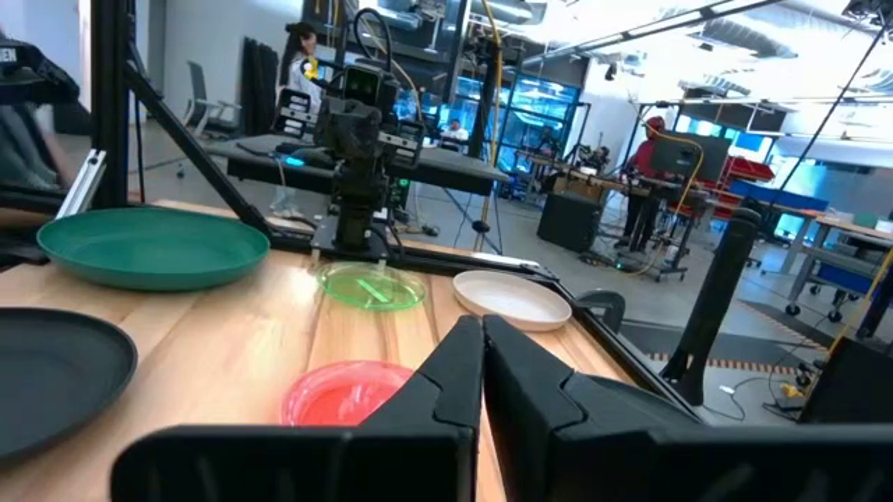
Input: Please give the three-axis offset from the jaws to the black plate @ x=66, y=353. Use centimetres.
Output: left by 31.2, then down by 14.4, then forward by 20.9
